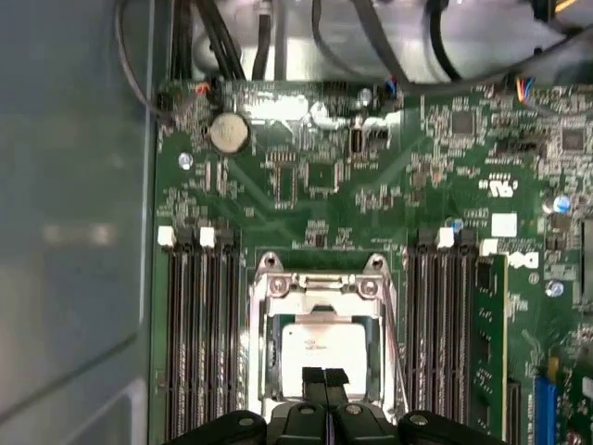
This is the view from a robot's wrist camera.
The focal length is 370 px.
Which is closer: point (x=410, y=270), point (x=62, y=226)? Tell me briefly.
=> The nearer one is point (x=62, y=226).
the camera and point (x=365, y=163) more than 15 cm apart? Answer yes or no.
=> yes
What's the depth to the thin locking lever at pixel (x=396, y=352)? No need to be exact. Tell me briefly.
=> I'd estimate 19 cm.
The cpu cover at pixel (x=315, y=287) and point (x=62, y=226): distance? No need to be exact. Tell me briefly.
=> It's about 11 cm.
For this image, determine the depth of point (x=198, y=132). No need to be exact. Tell me briefly.
=> Looks like 20 cm.
Can you see whether point (x=465, y=364) or point (x=60, y=184) is farther from the camera? Tell me briefly.
=> That's point (x=465, y=364).
